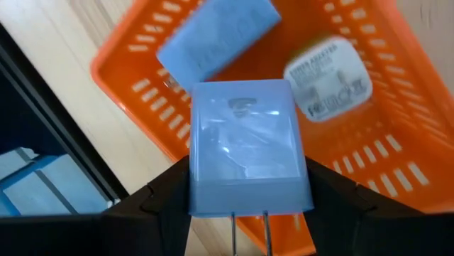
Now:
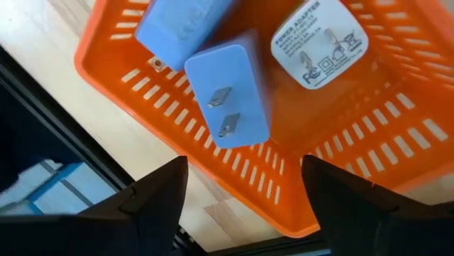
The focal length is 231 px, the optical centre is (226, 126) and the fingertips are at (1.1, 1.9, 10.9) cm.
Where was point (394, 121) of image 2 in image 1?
[381, 160]
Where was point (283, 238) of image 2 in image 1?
out of view
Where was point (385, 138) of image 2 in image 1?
[371, 174]
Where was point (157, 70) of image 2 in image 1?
[166, 83]
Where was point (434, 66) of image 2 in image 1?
[422, 117]
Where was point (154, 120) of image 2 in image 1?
[157, 130]
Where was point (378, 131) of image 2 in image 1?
[365, 167]
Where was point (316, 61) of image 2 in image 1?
[323, 98]
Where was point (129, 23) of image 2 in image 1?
[149, 37]
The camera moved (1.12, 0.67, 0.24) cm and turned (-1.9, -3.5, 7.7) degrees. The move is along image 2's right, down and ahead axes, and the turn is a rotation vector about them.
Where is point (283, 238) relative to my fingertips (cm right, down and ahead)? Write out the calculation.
Same point in image 1: out of view, so can't triangulate
Depth by eye: about 23.1 cm
Right of the camera = (x - centre x) * depth / focal length = (283 - 226) * 23.1 / 231 = 5.7 cm
Down from the camera = (y - centre y) * depth / focal length = (238 - 126) * 23.1 / 231 = 11.2 cm
Offset = (right, down, depth) - fingertips = (5.7, 11.2, 23.1) - (1.1, 1.9, 10.9) = (4.6, 9.3, 12.2) cm
Would the fingertips close on that exact spot? no
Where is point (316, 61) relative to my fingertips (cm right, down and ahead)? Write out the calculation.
Same point in image 1: (323, 98)
Lens distortion: small
Corrected for the turn = (323, 98) rotated by (1.9, 3.5, -7.7) degrees = (335, 75)
Parallax in x = 335 - 316 = 19 px
Pixels from centre = 335 - 226 = 109 px
Depth = (focal length * move right - pixels from centre * move ahead) / parallax = (231 * 1.12 - 109 * 0.24) / 19 = (258.72 - 26.16) / 19 = 232.56 / 19 = 12.2 cm
Right of the camera = (x - centre x) * depth / focal length = (316 - 226) * 12.2 / 231 = 4.8 cm
Down from the camera = (y - centre y) * depth / focal length = (61 - 126) * 12.2 / 231 = -3.4 cm
Offset = (right, down, depth) - fingertips = (4.8, -3.4, 12.2) - (1.1, 1.9, 10.9) = (3.7, -5.3, 1.3) cm
Would the fingertips close on that exact spot? no
